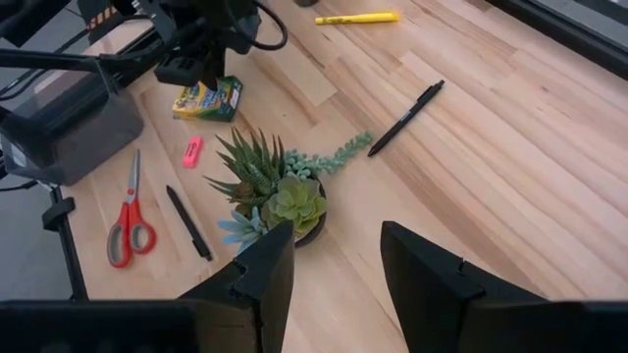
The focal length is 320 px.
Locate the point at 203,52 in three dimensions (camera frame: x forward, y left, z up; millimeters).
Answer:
(429, 146, 171)

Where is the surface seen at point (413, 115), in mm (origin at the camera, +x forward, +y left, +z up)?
(423, -136, 85)

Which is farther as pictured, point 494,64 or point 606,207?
point 494,64

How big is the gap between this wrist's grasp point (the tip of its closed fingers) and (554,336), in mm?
71

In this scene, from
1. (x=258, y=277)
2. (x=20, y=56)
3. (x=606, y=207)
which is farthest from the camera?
(x=20, y=56)

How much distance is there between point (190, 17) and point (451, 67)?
0.355m

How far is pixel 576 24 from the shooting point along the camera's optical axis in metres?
0.398

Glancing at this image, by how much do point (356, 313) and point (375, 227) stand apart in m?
0.099

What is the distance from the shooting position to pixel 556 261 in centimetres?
32.3

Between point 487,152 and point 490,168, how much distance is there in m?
0.021

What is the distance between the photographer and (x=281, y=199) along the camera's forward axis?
34.0 cm

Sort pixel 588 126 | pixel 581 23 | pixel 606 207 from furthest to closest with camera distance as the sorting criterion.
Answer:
pixel 581 23, pixel 588 126, pixel 606 207

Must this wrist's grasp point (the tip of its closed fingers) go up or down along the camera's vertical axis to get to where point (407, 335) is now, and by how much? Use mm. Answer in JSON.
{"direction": "down", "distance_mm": 24}

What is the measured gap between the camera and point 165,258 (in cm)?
44.4

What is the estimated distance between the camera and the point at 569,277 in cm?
31.5

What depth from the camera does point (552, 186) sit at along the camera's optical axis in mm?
350

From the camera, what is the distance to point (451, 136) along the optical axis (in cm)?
40.2

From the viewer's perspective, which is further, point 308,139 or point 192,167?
point 192,167

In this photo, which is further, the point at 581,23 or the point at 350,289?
the point at 581,23

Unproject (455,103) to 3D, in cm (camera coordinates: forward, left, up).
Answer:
(41.7, -19.0, 9.9)

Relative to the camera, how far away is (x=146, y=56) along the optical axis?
59.2cm

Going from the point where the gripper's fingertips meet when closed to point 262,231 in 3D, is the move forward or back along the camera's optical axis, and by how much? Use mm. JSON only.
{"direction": "forward", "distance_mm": 222}

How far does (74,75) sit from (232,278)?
2.329 ft

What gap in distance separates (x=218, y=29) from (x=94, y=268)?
38.7 cm

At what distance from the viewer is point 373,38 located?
0.495 metres

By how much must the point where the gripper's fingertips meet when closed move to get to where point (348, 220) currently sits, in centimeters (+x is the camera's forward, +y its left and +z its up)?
(28.7, -3.6, -3.3)

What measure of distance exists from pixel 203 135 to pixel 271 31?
22.2 cm
